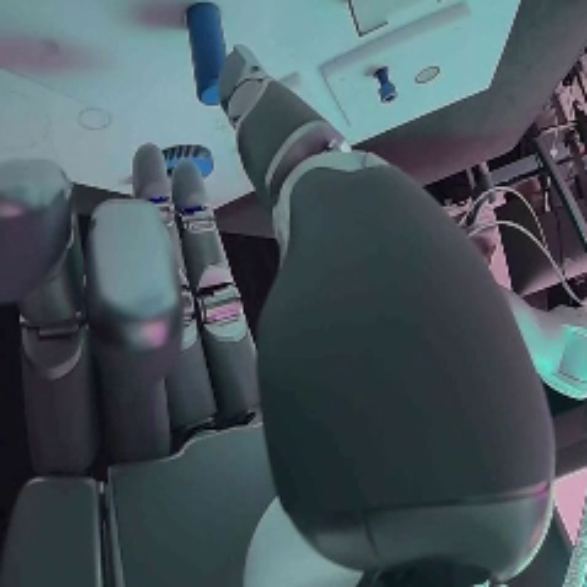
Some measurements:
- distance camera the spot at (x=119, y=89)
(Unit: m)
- 0.166 m.
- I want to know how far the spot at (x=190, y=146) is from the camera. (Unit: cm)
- 25.4 cm.
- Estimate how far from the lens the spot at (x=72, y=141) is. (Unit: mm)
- 192 mm.
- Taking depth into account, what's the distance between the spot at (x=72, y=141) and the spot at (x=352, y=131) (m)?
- 0.259 m.
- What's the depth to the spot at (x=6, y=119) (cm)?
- 14.3 cm.
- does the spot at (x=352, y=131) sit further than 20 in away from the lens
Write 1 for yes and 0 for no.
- 0
